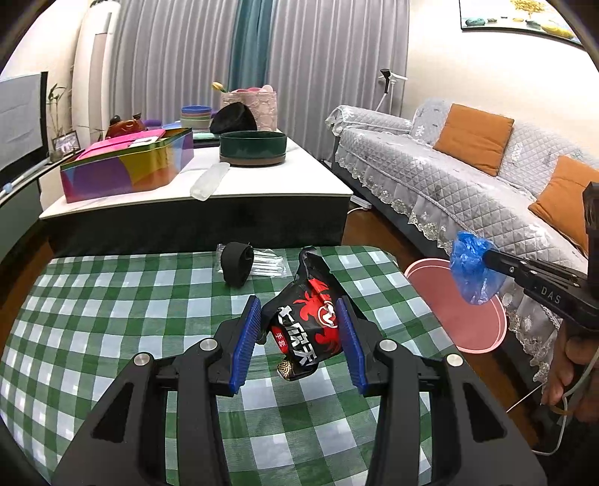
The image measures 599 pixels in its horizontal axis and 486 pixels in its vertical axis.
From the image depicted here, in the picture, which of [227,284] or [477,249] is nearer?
[477,249]

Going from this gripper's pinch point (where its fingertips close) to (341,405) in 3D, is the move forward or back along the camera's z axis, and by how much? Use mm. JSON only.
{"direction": "forward", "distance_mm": 47}

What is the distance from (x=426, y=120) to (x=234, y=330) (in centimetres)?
202.6

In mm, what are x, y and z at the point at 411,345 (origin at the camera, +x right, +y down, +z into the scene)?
(135, 123, 235)

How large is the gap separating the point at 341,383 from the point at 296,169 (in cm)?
36.9

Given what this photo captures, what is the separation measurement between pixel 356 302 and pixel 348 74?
2287 millimetres

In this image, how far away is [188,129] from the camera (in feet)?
1.367

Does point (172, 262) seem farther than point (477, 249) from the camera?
Yes

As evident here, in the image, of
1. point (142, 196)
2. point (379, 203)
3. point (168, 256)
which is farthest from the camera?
point (379, 203)

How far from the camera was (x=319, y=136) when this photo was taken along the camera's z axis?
2077mm

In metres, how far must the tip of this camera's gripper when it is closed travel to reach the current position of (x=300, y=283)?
0.012

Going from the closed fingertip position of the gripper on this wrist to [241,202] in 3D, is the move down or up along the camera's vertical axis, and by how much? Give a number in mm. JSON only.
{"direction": "up", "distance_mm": 93}

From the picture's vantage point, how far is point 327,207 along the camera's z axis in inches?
13.74

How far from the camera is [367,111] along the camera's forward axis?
154.5 cm

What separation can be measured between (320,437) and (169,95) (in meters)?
2.338

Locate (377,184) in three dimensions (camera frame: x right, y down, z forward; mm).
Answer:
(415, -314, 1145)

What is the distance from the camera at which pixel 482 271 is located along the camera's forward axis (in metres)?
0.169

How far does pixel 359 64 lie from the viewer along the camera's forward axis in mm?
1697

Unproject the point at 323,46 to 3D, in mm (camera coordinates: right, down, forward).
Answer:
(223, -1834, 1550)

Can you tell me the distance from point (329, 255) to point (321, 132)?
6.626 ft

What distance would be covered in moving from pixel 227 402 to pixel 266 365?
57mm

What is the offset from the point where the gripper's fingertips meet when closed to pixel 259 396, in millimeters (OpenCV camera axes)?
(-38, 109, 49)

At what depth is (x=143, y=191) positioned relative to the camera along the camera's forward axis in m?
0.299

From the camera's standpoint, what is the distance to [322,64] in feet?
5.429

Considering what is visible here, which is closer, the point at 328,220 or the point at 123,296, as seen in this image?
the point at 123,296

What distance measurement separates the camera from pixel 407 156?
0.897 meters

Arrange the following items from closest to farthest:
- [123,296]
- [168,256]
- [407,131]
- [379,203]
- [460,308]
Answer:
[123,296] < [168,256] < [460,308] < [379,203] < [407,131]
